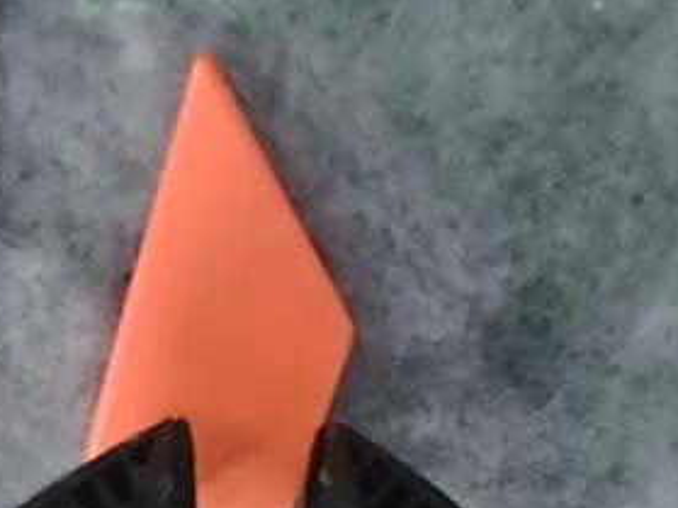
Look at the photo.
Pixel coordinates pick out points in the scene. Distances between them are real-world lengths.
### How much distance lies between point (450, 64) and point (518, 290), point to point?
About 2.8 cm.

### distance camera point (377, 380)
Estimated at 13.6 cm.

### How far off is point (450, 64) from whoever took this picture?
Point (450, 64) sits about 12.5 cm away.

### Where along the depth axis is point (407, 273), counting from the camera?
The camera is 13.2 cm from point (407, 273).

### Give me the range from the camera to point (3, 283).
Depth: 13.0 cm.

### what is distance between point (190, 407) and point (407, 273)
Around 3.0 cm, point to point.

